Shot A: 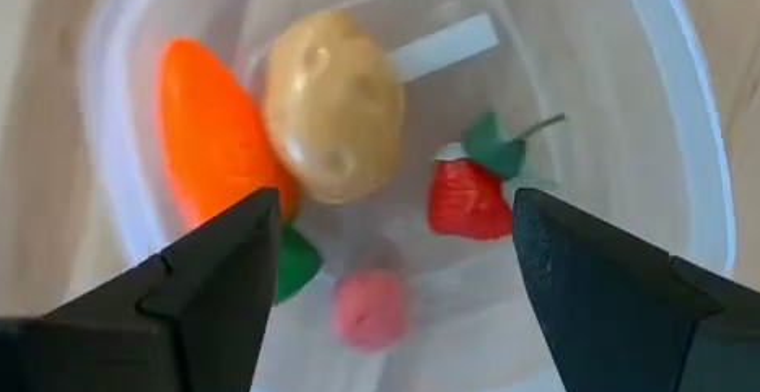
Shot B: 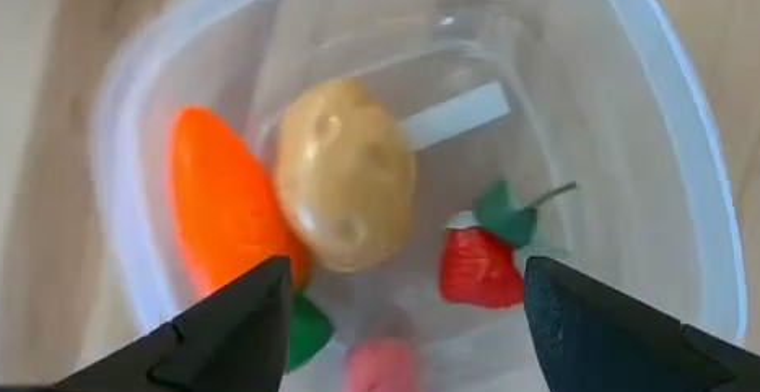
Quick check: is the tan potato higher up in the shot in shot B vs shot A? No
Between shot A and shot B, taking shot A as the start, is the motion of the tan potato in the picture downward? Yes
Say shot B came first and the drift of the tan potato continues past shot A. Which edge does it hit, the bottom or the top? The top
